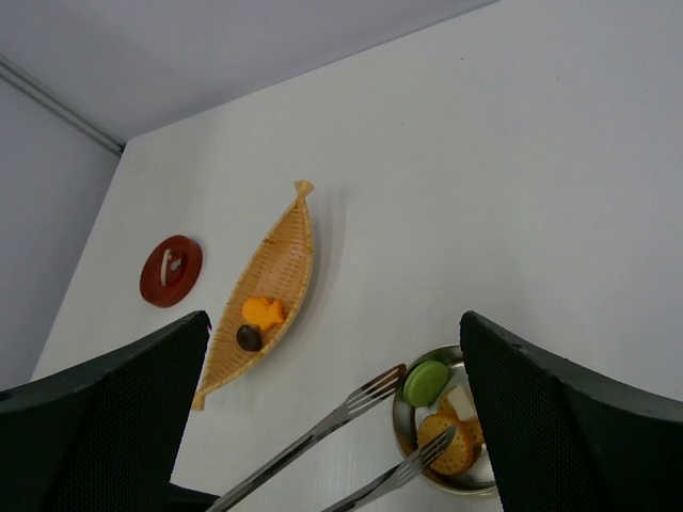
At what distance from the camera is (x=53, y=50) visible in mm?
747

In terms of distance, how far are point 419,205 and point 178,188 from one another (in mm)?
474

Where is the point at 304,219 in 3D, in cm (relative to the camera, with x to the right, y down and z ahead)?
(-4.4, -4.8, 49.8)

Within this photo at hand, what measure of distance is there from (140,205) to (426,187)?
573mm

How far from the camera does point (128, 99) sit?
0.844m

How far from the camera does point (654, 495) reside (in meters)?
0.061

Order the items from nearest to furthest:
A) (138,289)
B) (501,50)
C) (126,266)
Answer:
(501,50) < (138,289) < (126,266)

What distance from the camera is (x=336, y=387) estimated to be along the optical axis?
432 millimetres

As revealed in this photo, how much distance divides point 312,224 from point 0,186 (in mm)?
645

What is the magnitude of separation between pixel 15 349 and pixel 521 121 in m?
0.919

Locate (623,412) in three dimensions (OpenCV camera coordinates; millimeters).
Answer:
(44, 24, 65)

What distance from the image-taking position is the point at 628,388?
8.2 cm

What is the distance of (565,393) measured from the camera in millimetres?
81

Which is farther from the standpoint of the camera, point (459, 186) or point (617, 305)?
point (459, 186)

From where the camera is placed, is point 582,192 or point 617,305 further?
point 582,192

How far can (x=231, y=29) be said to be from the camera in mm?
670

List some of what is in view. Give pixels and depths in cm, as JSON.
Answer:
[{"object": "orange tray", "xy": [283, 251], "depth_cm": 52.4}, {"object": "lunch box", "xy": [396, 418], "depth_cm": 34.8}, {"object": "round cracker", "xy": [453, 460], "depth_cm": 32.3}, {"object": "red lid", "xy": [170, 271], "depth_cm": 62.4}]

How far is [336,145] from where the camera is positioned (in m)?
0.588
